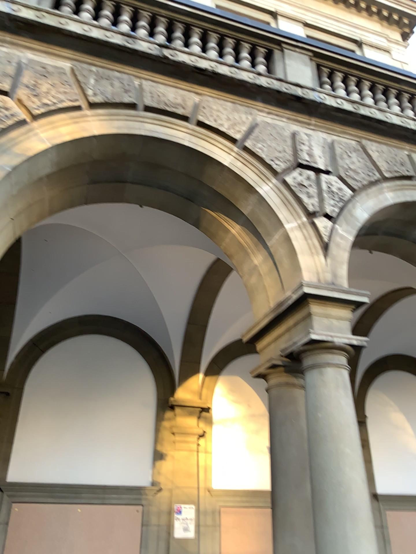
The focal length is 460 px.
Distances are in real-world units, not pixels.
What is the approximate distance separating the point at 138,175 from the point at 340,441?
3.01 metres

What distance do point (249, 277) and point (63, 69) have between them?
2.61 m

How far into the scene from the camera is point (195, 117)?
4.30m

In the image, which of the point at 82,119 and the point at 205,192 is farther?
the point at 205,192

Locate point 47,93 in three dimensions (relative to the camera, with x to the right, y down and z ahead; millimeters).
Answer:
(-1332, -1491, 3846)

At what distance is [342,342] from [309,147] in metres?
2.03

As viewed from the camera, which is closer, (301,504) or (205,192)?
(301,504)

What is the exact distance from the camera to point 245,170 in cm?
423

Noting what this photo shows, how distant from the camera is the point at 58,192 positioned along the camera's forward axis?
438cm

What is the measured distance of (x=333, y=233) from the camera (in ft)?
13.8

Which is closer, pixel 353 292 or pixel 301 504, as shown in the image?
pixel 301 504

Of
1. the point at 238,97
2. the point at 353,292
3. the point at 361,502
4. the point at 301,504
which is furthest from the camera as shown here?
the point at 238,97

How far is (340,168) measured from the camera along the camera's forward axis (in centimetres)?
459

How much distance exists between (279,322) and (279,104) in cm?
222

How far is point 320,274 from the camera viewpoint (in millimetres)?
3988

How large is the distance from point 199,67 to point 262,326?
8.52 ft

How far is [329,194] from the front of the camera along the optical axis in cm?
440

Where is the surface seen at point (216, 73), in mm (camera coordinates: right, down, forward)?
(93, -1928, 4484)

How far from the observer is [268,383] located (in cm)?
425

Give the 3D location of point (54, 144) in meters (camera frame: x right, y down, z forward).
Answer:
(-1.24, -1.02, 3.72)

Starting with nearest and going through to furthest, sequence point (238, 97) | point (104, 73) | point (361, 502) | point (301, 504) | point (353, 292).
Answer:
point (361, 502), point (301, 504), point (353, 292), point (104, 73), point (238, 97)

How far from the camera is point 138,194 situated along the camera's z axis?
4.86 meters

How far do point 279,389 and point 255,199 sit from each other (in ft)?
5.74
